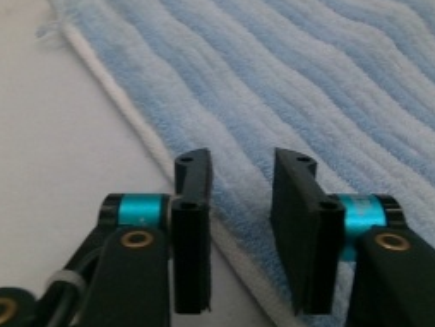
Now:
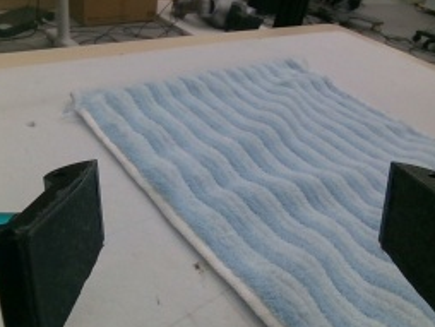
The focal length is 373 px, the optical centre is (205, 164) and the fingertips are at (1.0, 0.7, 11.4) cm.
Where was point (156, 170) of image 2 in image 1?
[197, 141]
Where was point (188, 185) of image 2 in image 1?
[260, 174]
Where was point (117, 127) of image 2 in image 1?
[125, 51]
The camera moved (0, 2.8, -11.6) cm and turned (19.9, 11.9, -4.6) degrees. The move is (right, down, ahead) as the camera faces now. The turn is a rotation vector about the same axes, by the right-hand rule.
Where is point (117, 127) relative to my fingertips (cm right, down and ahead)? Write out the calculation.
In image 1: (125, 51)
Lens distortion: small
Corrected for the turn = (125, 51) rotated by (-19.9, -11.9, 4.6) degrees = (49, 172)
Shift in x = 49 - 117 = -68 px
Pixels from centre = 49 - 205 = -156 px
Depth = (focal length · move right - pixels from centre · move ahead) / shift = (373 · 0 - (-156) · (-11.6)) / (-68) = (0 - 1809.6) / (-68) = -1809.6 / (-68) = 26.6 cm
Right of the camera = (x - centre x) · depth / focal length = (117 - 205) · 26.6 / 373 = -6.3 cm
Down from the camera = (y - centre y) · depth / focal length = (127 - 164) · 26.6 / 373 = -2.6 cm
Offset = (right, down, depth) - fingertips = (-6.3, -2.6, 26.6) - (1.0, 0.7, 11.4) = (-7.3, -3.3, 15.2) cm
Is that point where the fingertips would close? no
